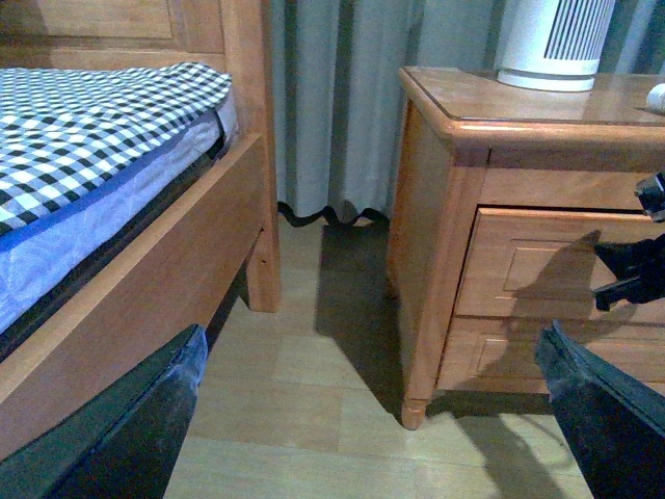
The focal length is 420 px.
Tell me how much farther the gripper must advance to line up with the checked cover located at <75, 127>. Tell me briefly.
The checked cover located at <75, 127>: 272 mm.
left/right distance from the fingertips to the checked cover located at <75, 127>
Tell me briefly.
From here, 222 mm to the left.
